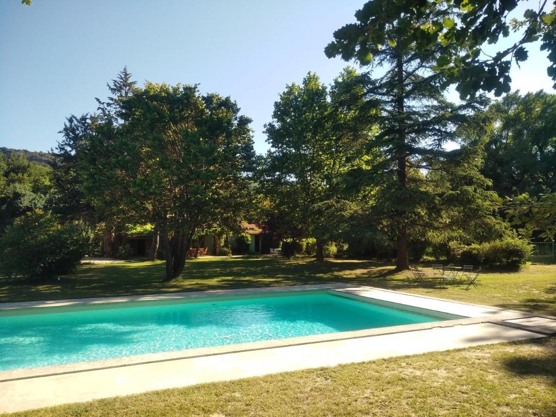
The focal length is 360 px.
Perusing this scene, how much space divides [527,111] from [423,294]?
1446 inches

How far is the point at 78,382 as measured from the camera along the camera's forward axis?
503cm

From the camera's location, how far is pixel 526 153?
115ft

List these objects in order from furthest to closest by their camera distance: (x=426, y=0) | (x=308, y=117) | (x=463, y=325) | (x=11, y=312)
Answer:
(x=308, y=117) → (x=11, y=312) → (x=463, y=325) → (x=426, y=0)

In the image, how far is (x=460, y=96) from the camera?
12.3 ft

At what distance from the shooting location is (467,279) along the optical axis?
58.0 ft

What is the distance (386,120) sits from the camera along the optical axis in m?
20.8

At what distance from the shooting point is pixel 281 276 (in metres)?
20.7

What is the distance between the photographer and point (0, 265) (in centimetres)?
1655

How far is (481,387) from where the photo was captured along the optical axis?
4.69 metres

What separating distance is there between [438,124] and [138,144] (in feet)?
50.8

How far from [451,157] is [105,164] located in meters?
17.4

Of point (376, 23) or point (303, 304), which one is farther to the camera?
point (303, 304)

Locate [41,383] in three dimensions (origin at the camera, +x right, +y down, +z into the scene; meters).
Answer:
(-3.28, 2.42, 5.02)

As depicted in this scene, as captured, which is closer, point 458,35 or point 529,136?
point 458,35

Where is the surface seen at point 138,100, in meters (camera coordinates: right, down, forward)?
(-6.67, -5.16, 17.31)

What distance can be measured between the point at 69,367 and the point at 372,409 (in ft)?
14.9

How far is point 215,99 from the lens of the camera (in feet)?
59.9

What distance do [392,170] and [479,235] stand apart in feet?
18.5

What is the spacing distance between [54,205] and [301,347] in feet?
105

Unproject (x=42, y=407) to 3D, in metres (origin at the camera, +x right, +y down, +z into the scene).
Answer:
(-2.71, 2.30, 4.18)

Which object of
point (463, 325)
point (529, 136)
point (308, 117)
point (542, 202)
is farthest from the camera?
point (529, 136)

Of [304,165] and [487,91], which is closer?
[487,91]
